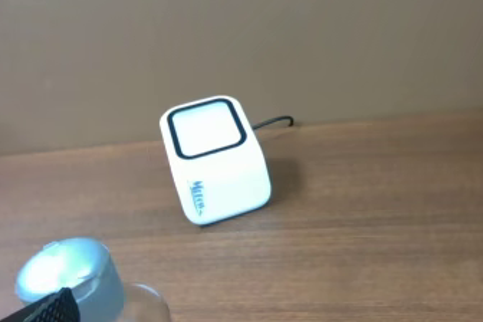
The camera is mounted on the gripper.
1. With one ping from a sonar on the camera, would it pick up the echo off the white scanner before the one off the silver cap at pixel (72, 263)?
Options: no | yes
no
2. If a depth map placed the silver cap at pixel (72, 263) at the distance where the white scanner really is, would the mapped distance for the silver cap at pixel (72, 263) be too high or too low?
Options: too low | too high
too high
3. Would a small leftward step of the gripper, as seen by the wrist camera, shrink its side-to-side gap to the white scanner?
Options: yes | no
yes
